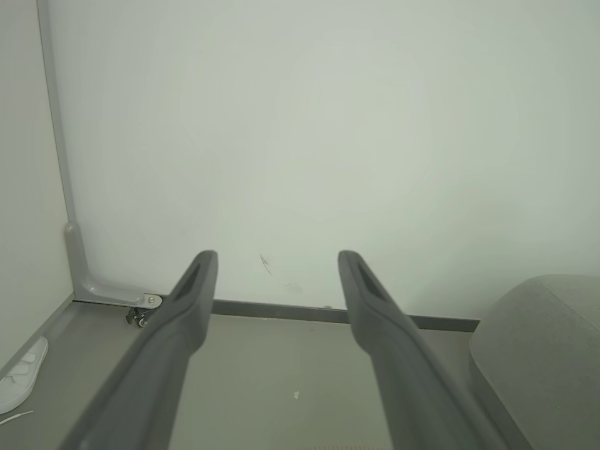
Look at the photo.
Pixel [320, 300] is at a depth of 80.9 cm.
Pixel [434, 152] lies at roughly 65.8 cm from the camera.
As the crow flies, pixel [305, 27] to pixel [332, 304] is 63.5 cm.
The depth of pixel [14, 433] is 46.0 cm.
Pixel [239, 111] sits 58.7 cm from the camera.
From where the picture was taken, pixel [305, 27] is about 53.1 cm away.
